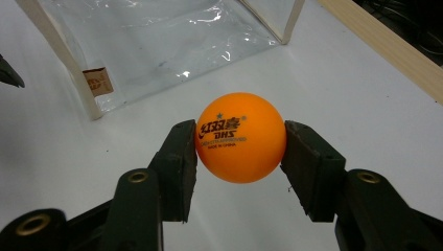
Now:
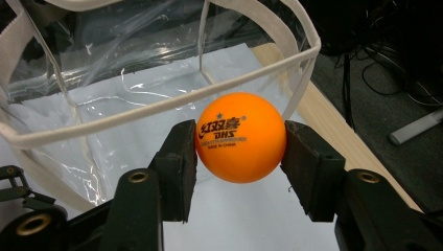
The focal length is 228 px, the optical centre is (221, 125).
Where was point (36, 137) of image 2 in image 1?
moved
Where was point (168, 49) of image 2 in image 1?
out of view
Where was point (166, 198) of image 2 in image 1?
on the gripper
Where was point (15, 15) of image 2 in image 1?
out of view
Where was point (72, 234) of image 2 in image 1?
on the gripper
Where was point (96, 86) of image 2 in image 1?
out of view
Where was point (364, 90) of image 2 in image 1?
hidden
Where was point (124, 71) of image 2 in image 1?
out of view
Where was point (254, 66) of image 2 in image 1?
out of view
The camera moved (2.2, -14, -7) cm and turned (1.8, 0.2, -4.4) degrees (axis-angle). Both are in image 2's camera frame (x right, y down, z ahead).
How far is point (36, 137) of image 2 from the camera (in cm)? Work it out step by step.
In image 1: it moved, so can't triangulate
Depth by eye ≈ 11.9 cm
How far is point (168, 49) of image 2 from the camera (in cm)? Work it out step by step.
In image 1: out of view, so can't triangulate
Depth by eye ≈ 39.2 cm
